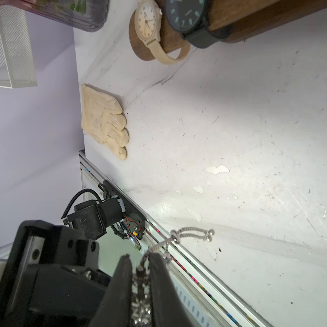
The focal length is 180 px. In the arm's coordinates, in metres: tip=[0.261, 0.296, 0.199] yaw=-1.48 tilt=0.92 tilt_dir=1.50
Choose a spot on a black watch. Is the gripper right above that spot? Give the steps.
Black watch: pixel (186, 12)
Where the gripper would land: (140, 264)
Error right in the image ≈ -0.060 m (measured parallel to the ground, though from here the point appears right of the landing spot)
Error up in the image ≈ 0.136 m
Image right, in the arm's axes = (cos(yaw), sin(yaw)) = (cos(-1.48), sin(-1.48)) = (0.091, -0.996)
Image up, in the arm's axes = (-sin(yaw), cos(yaw)) = (0.996, 0.091)
Move = error right × image right + error up × image up = -0.060 × (0.091, -0.996) + 0.136 × (0.996, 0.091) = (0.130, 0.072) m
Goal = tip + move = (0.261, 0.296) + (0.130, 0.072) = (0.391, 0.368) m
Distance to move = √(0.130² + 0.072²) = 0.149 m
Lined up (within 0.02 m)? 0.149 ≥ 0.02, so no
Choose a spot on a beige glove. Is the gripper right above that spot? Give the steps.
Beige glove: pixel (104, 118)
Where the gripper would land: (140, 264)
Error right in the image ≈ -0.374 m
Error up in the image ≈ 0.018 m
Image right, in the arm's axes = (cos(yaw), sin(yaw)) = (cos(-1.48), sin(-1.48)) = (0.091, -0.996)
Image up, in the arm's axes = (-sin(yaw), cos(yaw)) = (0.996, 0.091)
Move = error right × image right + error up × image up = -0.374 × (0.091, -0.996) + 0.018 × (0.996, 0.091) = (-0.016, 0.374) m
Goal = tip + move = (0.261, 0.296) + (-0.016, 0.374) = (0.245, 0.670) m
Distance to move = √((-0.016)² + 0.374²) = 0.374 m
Lined up (within 0.02 m)? 0.374 ≥ 0.02, so no
